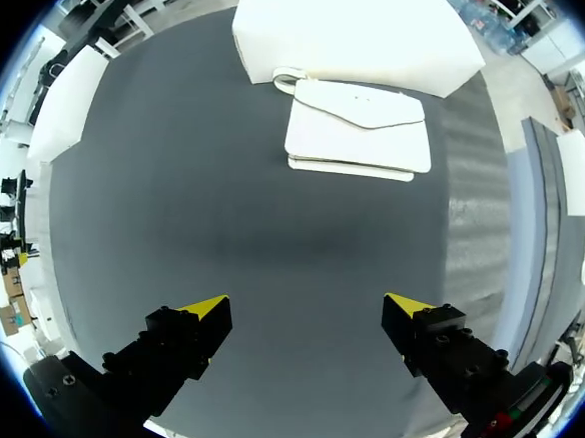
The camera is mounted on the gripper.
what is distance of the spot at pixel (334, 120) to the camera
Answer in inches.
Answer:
Maybe 9.7 inches.
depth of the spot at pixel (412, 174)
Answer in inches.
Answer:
11.3 inches.
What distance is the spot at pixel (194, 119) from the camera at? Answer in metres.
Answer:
It's 0.324 metres away.
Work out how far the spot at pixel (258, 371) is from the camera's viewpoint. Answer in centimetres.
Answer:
It's 31.2 centimetres away.
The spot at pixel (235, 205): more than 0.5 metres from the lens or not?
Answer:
No
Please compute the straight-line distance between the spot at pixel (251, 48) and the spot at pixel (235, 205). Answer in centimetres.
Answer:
Around 24.1 centimetres, point to point.
